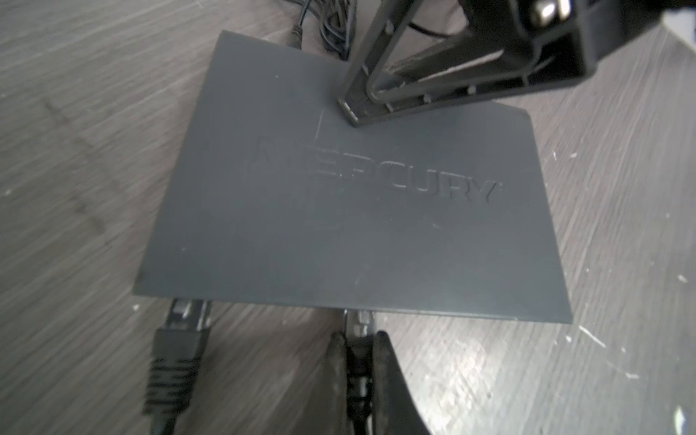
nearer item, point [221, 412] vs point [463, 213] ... point [221, 412]
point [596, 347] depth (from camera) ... 13 centimeters
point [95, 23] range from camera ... 12 centimeters
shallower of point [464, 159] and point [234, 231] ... point [234, 231]
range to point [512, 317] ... 10 centimeters
